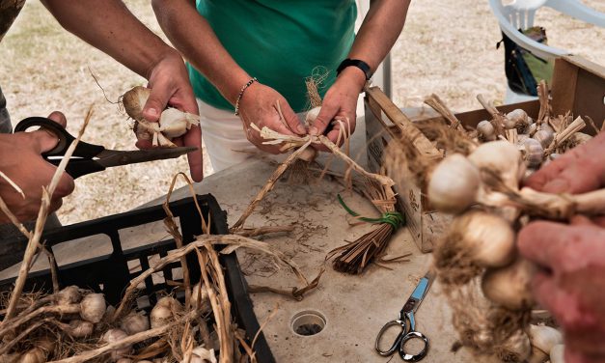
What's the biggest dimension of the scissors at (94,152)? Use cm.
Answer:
approximately 21.6 cm
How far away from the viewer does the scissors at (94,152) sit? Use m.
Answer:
approximately 0.999 m
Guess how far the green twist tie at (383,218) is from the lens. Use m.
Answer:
approximately 1.097 m
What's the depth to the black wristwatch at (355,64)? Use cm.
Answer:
approximately 121.3 cm
